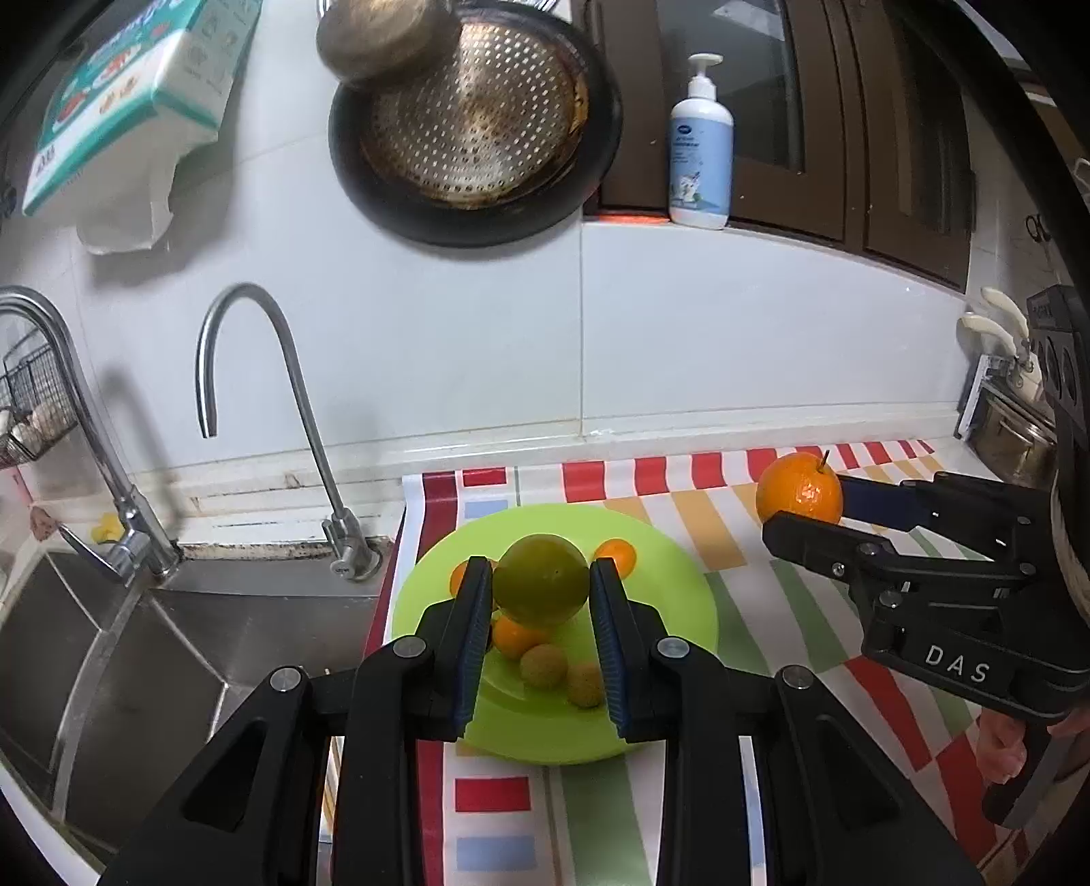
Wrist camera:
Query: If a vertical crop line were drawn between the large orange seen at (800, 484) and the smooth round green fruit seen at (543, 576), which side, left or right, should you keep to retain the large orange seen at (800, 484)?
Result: right
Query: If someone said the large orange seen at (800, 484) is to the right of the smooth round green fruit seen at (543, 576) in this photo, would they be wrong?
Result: no
